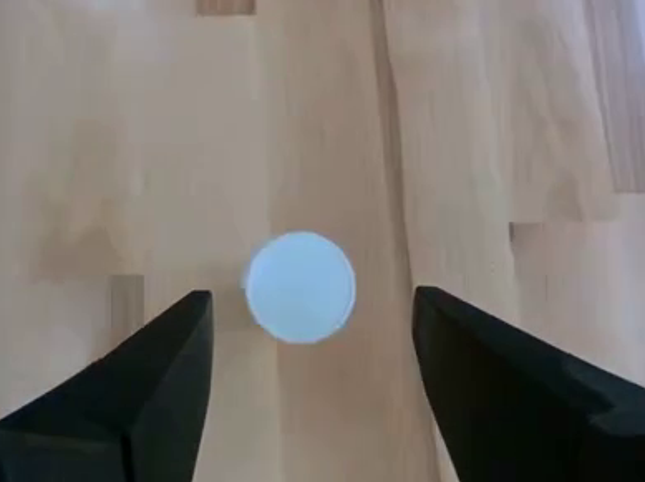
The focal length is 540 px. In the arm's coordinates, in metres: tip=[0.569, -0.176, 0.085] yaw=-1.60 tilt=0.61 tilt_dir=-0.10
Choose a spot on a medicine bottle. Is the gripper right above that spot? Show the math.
Medicine bottle: at (302, 285)
Spot straight below the gripper: (316, 322)
Gap right in the picture ≈ -0.003 m
Gap up in the picture ≈ 0.009 m
Picture right, in the arm's axes = (cos(yaw), sin(yaw)) = (cos(-1.60), sin(-1.60)) = (-0.029, -1.000)
Picture up, in the arm's axes = (-sin(yaw), cos(yaw)) = (1.000, -0.029)
Move = gap right × picture right + gap up × picture up = -0.003 × (-0.029, -1.000) + 0.009 × (1.000, -0.029) = (0.009, 0.003) m
Target = tip + move = (0.569, -0.176) + (0.009, 0.003) = (0.578, -0.173) m
Length of the move = √(0.009² + 0.003²) = 0.009 m
Lined up (within 0.02 m)? 0.009 < 0.02, so yes
